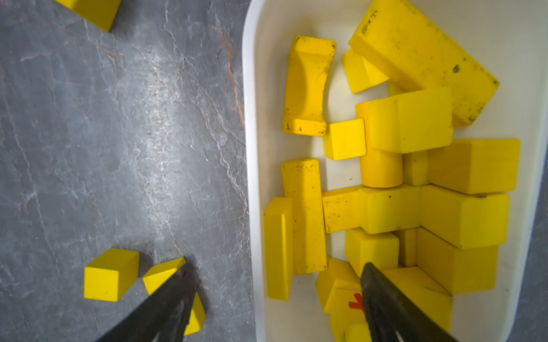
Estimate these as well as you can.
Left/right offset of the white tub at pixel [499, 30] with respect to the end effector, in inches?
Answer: That's 5.1 inches to the right.
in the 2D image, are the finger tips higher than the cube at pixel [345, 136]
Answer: No.
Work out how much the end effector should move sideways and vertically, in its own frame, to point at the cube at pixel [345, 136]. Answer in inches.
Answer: To line the gripper up with the cube at pixel [345, 136] in its own frame, it should move 1.9 inches to the right and 1.8 inches up.
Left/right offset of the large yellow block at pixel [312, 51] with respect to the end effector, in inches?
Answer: That's 0.9 inches to the right.
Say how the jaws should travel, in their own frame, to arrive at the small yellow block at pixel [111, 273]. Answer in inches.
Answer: Go 4.9 inches to the left, 1.8 inches down and 1.3 inches forward.
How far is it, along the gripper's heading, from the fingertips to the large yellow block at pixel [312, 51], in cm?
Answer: Looks like 7.9 centimetres.
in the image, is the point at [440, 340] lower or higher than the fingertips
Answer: In the image, the point at [440, 340] appears lower than the fingertips.
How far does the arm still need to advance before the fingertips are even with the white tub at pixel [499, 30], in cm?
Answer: 7.0 centimetres from the fingertips.
